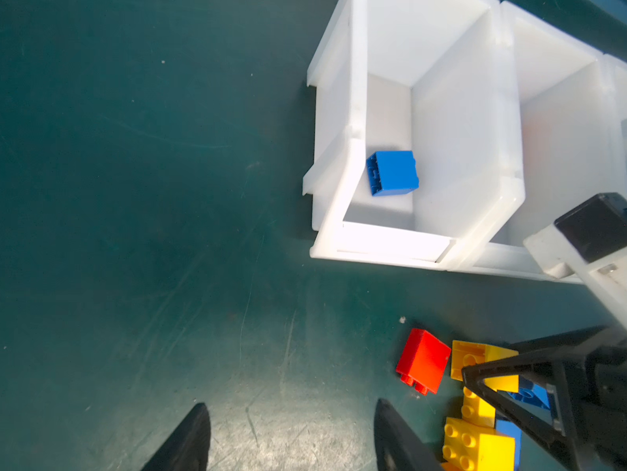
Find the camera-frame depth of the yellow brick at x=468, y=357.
9.3 in.
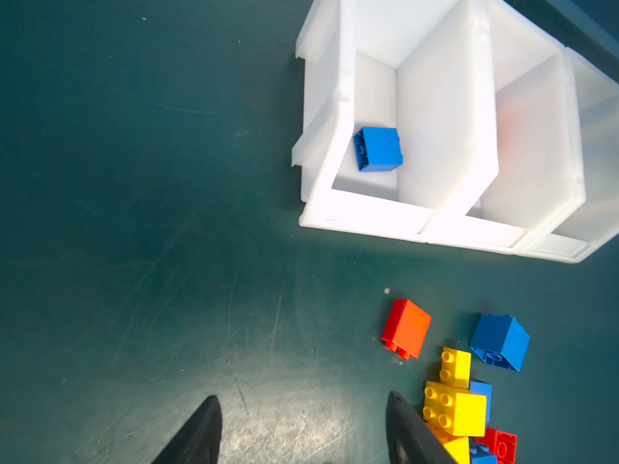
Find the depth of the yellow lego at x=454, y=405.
8.3 in.
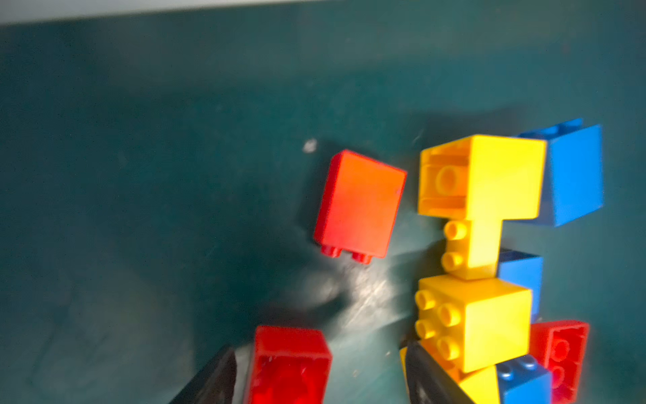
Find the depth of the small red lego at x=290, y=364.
3.5 in.
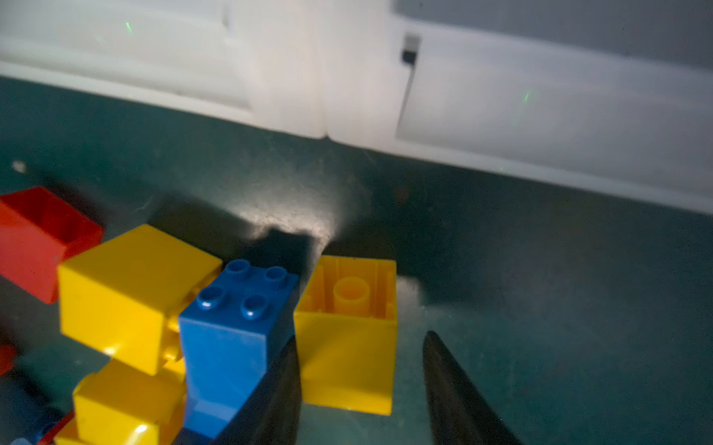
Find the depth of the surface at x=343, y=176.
3.7 in.
